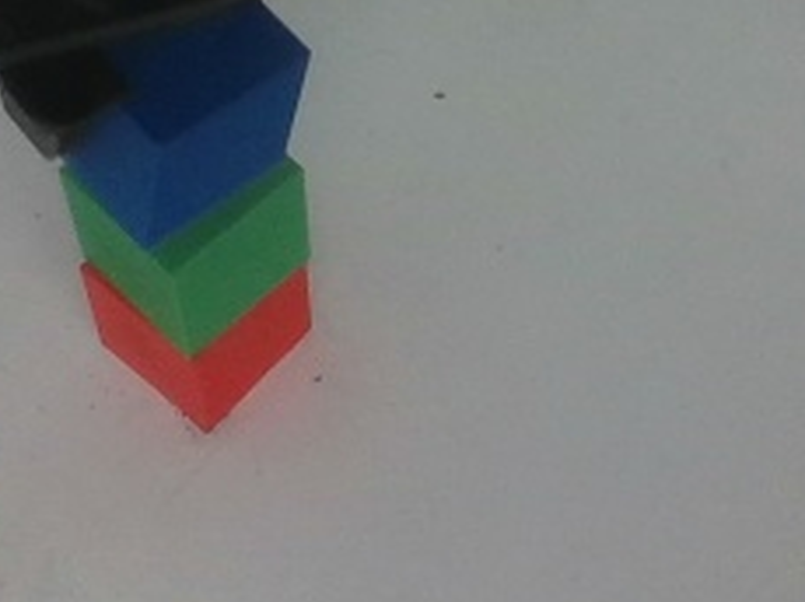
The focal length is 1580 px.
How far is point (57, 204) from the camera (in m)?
0.563
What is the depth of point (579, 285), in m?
0.538
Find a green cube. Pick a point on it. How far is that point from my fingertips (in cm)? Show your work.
Where the fingertips would meet: at (462, 448), depth ≈ 11.9 cm
Green cube: at (204, 274), depth ≈ 44.5 cm
Ahead = object depth - fingertip depth = 44.5 - 11.9 = 32.6 cm
Right of the fingertips ≈ -6.2 cm
Down from the fingertips ≈ 3.0 cm
Distance = √(ahead² + right² + down²) = √(32.6² + (-6.2)² + 3.0²) = 33.3 cm
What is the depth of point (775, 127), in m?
0.574
